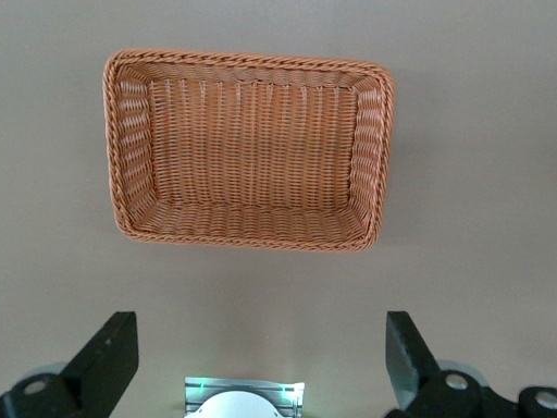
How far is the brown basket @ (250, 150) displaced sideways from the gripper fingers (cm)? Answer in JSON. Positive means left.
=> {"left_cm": 4.2}
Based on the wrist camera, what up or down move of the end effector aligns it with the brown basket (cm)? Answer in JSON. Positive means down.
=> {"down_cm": -4.1}
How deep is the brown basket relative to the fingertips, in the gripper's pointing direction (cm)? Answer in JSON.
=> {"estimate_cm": 40.2}
